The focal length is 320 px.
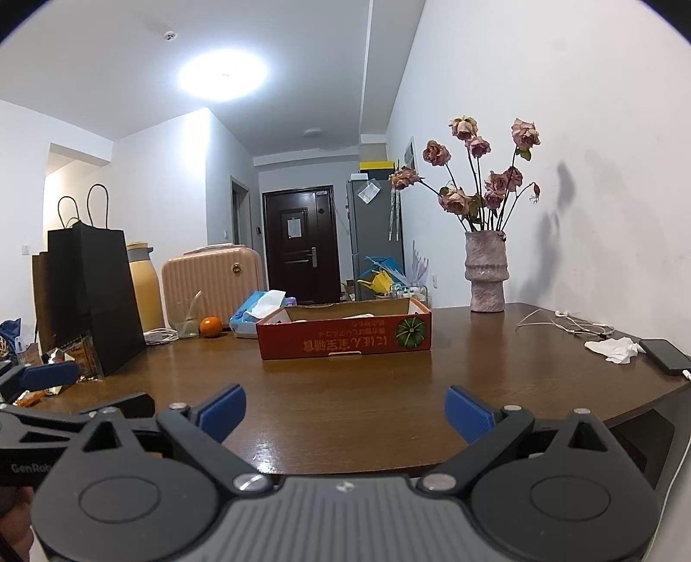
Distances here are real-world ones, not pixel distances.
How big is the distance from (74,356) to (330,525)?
711 millimetres

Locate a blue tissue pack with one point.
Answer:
(255,312)

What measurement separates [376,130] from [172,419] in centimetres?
430.0

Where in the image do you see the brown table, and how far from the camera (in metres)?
(346, 389), 0.441 metres

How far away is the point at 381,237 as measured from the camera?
3.414 metres

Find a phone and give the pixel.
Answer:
[665,356]

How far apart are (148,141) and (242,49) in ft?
5.446

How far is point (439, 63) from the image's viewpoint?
1.386 metres

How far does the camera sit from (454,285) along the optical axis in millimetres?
1851

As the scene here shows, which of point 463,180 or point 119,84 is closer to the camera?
point 463,180

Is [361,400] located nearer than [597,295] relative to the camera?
Yes

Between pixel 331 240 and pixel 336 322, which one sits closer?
pixel 336 322

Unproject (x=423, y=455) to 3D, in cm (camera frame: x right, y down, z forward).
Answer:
(6.9, 13.1, 26.7)

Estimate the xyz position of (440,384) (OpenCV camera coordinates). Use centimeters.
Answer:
(13.0, 10.1, 42.6)

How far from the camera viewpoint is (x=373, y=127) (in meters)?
3.532

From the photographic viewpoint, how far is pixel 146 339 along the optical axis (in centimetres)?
76.3

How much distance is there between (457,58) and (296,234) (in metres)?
4.207

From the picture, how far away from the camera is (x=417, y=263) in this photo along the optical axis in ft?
9.152

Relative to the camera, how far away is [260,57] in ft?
6.682

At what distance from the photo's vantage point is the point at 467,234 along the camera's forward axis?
2.914 feet

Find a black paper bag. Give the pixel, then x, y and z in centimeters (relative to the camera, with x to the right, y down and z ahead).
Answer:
(93,294), at (-52.1, -3.6, 50.7)

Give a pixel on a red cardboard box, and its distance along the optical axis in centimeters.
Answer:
[346,337], 58.6 centimeters
